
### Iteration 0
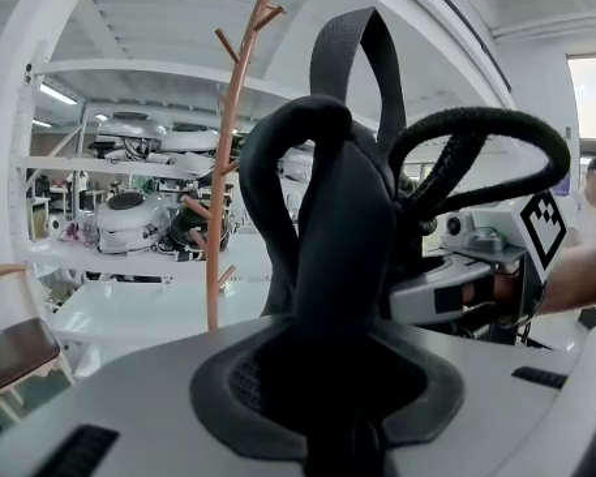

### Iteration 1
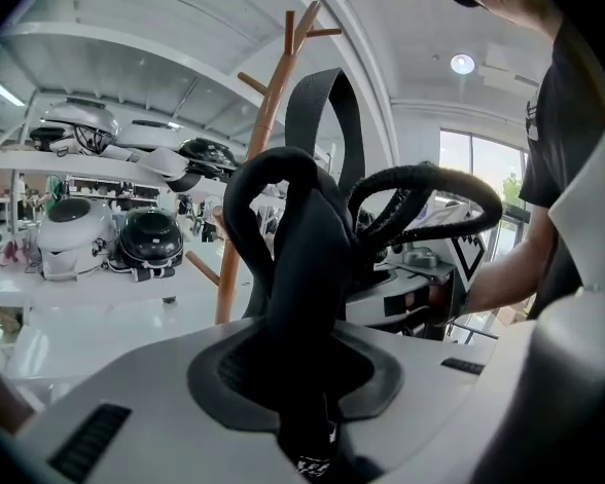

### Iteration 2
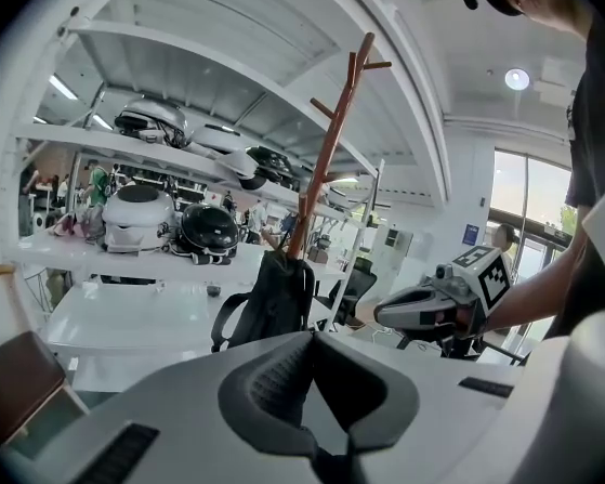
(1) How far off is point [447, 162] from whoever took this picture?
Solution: 226.8 centimetres
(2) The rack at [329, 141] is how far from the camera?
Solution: 39.1 centimetres
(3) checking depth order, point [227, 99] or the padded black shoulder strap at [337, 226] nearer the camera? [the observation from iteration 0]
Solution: the padded black shoulder strap at [337, 226]
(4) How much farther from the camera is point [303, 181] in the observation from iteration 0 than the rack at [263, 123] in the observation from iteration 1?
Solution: 75.3 centimetres
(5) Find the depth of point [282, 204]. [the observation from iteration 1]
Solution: 88.5 centimetres
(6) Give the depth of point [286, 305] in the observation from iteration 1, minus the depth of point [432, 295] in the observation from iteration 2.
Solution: -10.4 centimetres
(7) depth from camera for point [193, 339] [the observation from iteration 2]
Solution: 71.9 centimetres
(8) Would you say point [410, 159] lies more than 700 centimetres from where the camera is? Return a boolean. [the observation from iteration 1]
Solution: false
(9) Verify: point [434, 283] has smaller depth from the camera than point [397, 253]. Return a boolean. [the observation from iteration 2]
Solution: true
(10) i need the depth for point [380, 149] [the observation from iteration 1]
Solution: 227.6 centimetres
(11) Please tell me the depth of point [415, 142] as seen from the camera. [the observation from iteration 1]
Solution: 321.1 centimetres
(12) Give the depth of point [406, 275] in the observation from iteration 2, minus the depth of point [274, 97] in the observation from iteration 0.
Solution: 301.7 centimetres
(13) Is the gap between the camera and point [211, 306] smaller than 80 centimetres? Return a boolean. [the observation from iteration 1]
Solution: false
